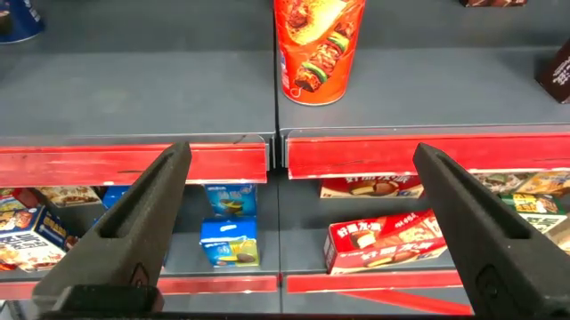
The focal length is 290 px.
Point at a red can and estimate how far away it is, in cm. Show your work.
Location: (316, 44)
Edges: (280, 52), (354, 52)
Size in pixels = 354 - 280 = 74 px
True size ~ 6.6 cm
Distance from the camera = focal length * true size / size in pixels = 290 * 6.6 / 74 = 25.9 cm
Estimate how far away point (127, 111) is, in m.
0.301
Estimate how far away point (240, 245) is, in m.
0.514
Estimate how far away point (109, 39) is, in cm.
38.0
